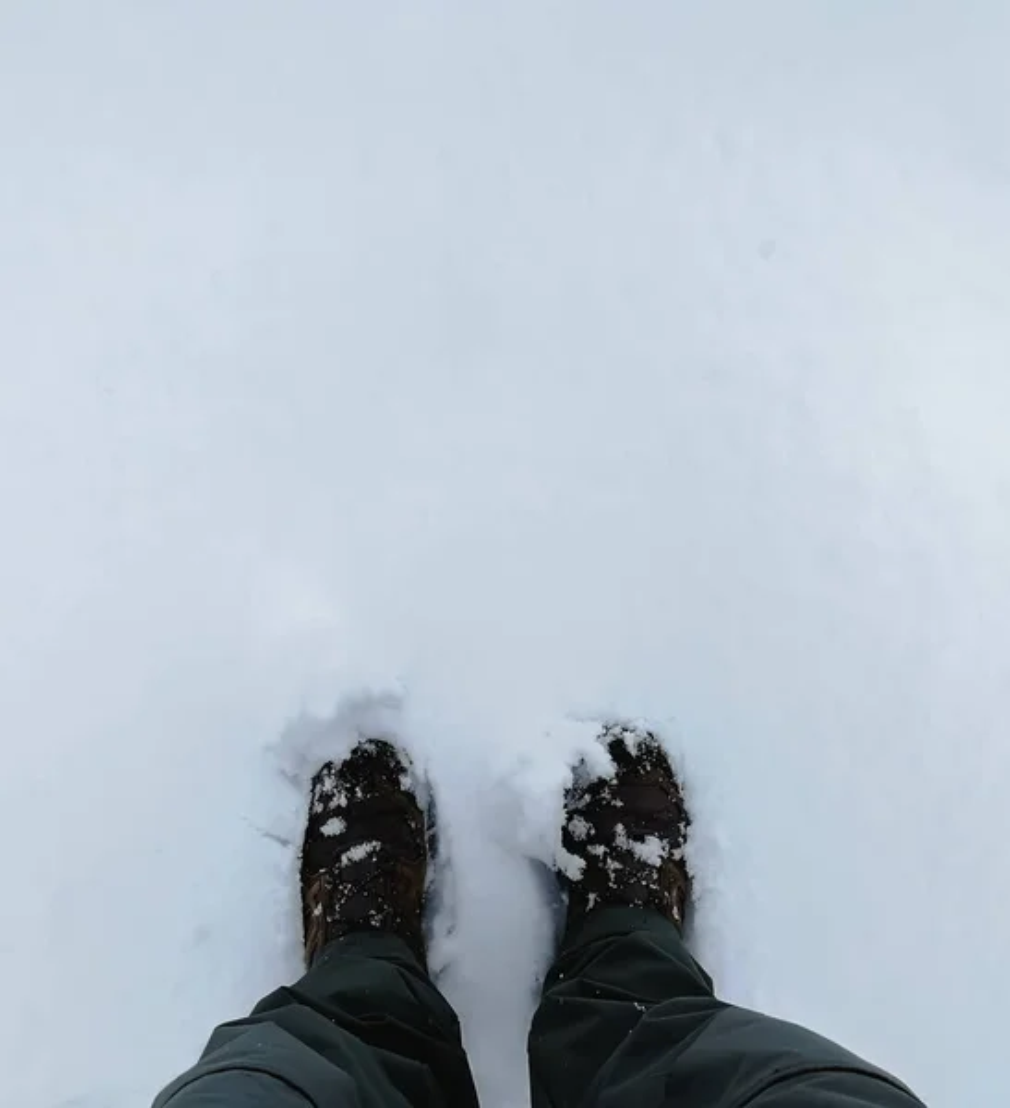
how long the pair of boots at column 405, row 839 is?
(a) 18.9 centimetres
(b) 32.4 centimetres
(b) 32.4 centimetres
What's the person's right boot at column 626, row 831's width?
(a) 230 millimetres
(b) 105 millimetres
(b) 105 millimetres
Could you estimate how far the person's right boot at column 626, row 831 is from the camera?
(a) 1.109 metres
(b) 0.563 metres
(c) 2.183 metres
(a) 1.109 metres
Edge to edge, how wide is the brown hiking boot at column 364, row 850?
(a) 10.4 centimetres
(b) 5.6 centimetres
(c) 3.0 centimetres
(a) 10.4 centimetres
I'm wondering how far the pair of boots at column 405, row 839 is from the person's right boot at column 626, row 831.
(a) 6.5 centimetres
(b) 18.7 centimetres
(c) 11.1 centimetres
(b) 18.7 centimetres
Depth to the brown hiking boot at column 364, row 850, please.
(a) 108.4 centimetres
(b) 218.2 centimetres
(a) 108.4 centimetres
